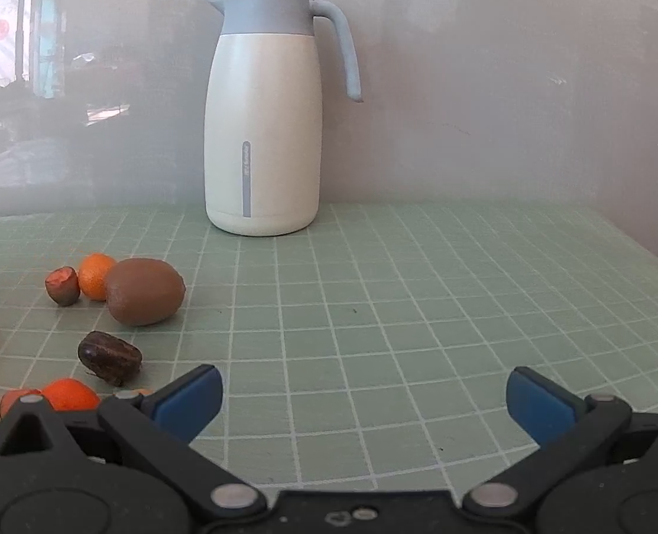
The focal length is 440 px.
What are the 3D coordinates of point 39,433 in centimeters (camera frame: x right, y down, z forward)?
(-6.1, 3.4, 7.3)

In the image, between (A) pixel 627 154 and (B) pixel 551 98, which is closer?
(B) pixel 551 98

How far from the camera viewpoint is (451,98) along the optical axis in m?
0.542

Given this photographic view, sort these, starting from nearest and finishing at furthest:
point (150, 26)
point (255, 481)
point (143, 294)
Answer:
point (255, 481), point (143, 294), point (150, 26)

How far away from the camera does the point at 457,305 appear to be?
35.9 centimetres

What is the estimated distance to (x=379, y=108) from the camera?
0.538 metres

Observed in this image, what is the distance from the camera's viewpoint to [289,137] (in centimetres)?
42.7

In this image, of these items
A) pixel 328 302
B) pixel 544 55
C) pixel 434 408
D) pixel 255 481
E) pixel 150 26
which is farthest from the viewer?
pixel 544 55

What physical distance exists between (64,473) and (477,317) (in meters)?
0.330

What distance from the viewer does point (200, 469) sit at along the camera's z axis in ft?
0.207

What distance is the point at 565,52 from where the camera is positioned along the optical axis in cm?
52.5

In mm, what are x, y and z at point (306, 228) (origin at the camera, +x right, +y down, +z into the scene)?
(-25, -42, 488)

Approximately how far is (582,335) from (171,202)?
504mm

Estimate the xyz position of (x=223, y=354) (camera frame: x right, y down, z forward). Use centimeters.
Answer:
(-7.2, 5.9, 28.9)

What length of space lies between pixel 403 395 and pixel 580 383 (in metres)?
0.129

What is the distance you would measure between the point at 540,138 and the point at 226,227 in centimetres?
46.2

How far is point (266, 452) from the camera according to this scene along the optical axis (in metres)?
0.217

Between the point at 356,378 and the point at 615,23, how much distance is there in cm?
66.8

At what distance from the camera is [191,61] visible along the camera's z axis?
48.7 cm

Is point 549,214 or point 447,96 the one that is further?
point 549,214

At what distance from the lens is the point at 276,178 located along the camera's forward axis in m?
0.439

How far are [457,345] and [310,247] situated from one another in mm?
194
